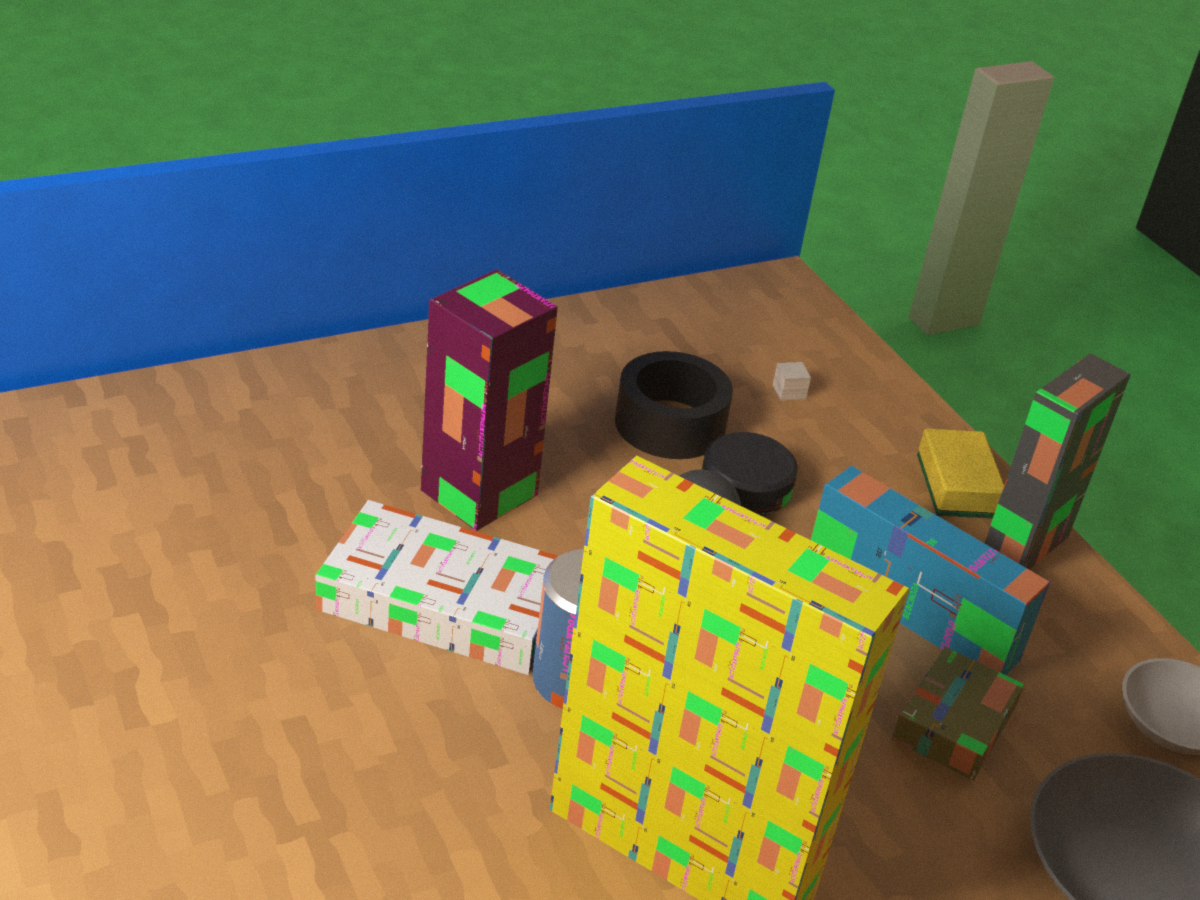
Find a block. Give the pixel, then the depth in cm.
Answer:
(791, 381), 155.2 cm

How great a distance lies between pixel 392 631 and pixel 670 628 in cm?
35.3

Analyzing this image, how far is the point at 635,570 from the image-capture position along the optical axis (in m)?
0.97

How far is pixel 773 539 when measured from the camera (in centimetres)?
94.2

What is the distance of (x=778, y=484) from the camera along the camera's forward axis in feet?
4.61

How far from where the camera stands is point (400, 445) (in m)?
1.45

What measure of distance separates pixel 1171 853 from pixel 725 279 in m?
0.80

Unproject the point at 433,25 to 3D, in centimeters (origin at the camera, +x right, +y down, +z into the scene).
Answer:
(-38.9, -99.2, 371.0)

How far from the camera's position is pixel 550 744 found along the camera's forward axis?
1186 mm

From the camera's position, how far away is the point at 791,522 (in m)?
1.42

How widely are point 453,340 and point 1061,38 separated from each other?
321.0 cm

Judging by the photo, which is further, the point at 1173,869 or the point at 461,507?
the point at 461,507

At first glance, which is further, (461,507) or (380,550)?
(461,507)

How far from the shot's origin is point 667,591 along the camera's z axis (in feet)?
3.15

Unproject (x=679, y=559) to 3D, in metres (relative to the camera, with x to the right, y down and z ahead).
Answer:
(0.047, 0.065, 0.940)

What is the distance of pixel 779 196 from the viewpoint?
1737 millimetres

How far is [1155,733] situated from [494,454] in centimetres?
56.8

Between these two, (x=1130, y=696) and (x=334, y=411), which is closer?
(x=1130, y=696)
